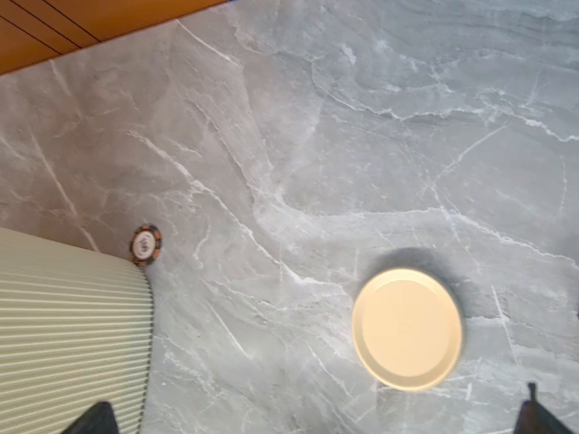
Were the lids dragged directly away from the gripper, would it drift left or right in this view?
right

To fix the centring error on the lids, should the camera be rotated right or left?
right

